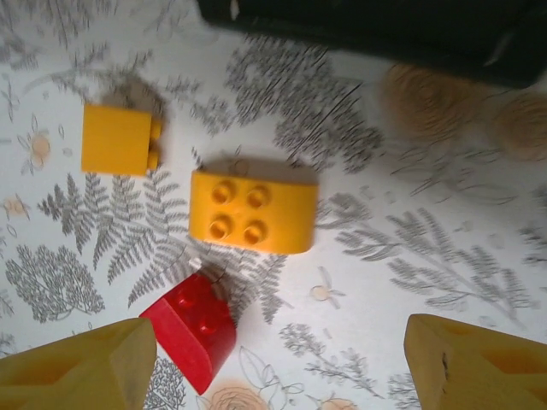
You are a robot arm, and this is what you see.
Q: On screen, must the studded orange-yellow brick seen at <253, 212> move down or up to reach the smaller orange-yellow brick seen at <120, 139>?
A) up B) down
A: A) up
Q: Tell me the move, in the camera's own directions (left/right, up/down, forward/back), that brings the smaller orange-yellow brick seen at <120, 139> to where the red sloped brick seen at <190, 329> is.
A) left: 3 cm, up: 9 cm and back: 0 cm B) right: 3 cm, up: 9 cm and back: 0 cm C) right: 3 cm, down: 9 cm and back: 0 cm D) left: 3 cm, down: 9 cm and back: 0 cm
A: C) right: 3 cm, down: 9 cm and back: 0 cm
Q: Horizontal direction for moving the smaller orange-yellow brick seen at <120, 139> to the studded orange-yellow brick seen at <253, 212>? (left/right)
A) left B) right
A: B) right
